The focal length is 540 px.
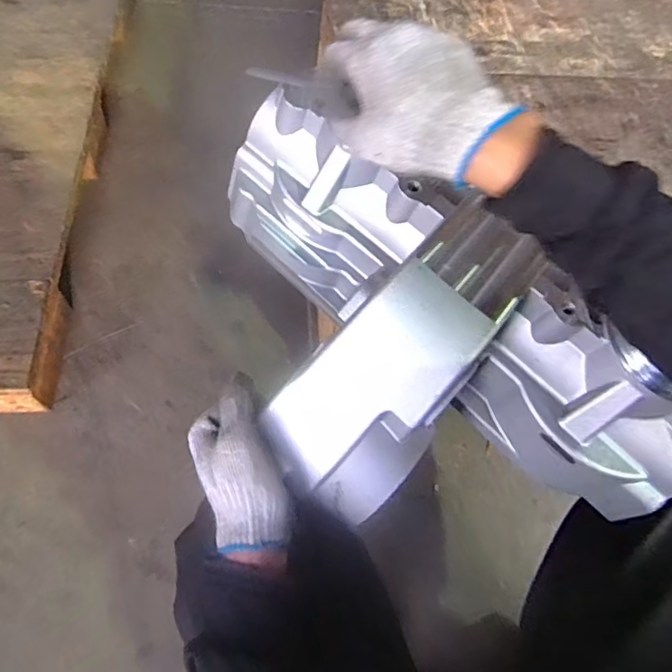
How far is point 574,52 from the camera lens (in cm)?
79.2

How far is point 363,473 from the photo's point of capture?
1.387ft

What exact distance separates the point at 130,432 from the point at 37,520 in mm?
187

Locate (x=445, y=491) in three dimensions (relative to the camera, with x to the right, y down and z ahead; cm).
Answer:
(18.1, 25.2, 102.4)

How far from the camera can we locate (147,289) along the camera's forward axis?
108.6 centimetres

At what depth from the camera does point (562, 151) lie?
0.323 metres

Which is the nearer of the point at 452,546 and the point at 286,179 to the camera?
the point at 286,179

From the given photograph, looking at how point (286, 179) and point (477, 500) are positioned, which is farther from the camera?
point (477, 500)

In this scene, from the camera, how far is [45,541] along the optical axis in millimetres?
889

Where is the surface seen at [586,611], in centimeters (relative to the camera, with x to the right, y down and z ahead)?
(26.5, 28.5, 68.1)

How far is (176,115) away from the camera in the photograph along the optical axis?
134.5 centimetres

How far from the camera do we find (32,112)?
3.496 ft

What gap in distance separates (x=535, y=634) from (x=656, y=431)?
1.245ft

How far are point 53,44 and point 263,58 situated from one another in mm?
570

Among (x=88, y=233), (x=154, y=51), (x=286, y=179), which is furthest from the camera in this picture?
(x=154, y=51)

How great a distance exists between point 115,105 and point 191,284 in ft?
2.046

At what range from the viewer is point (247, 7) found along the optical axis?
153.4 cm

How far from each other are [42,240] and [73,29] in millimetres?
613

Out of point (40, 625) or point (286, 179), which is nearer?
point (286, 179)

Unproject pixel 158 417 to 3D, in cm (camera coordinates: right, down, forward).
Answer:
(-32.9, 13.6, 100.3)

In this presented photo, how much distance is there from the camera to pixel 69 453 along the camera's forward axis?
942 millimetres

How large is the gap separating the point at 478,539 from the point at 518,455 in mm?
575

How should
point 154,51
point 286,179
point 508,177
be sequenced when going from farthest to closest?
point 154,51 → point 286,179 → point 508,177
